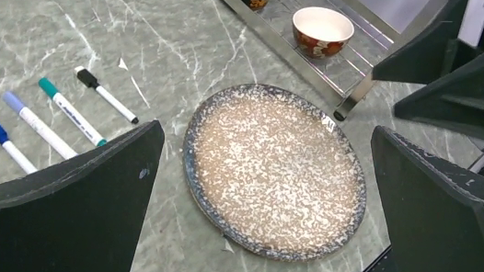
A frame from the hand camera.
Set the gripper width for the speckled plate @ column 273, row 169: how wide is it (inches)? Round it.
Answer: 11 inches
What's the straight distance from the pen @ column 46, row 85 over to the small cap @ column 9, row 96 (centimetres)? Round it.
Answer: 4 centimetres
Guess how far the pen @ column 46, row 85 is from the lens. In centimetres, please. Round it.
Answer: 45 centimetres
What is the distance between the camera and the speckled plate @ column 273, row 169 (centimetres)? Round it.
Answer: 50 centimetres
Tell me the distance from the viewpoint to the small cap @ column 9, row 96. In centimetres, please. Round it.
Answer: 42 centimetres
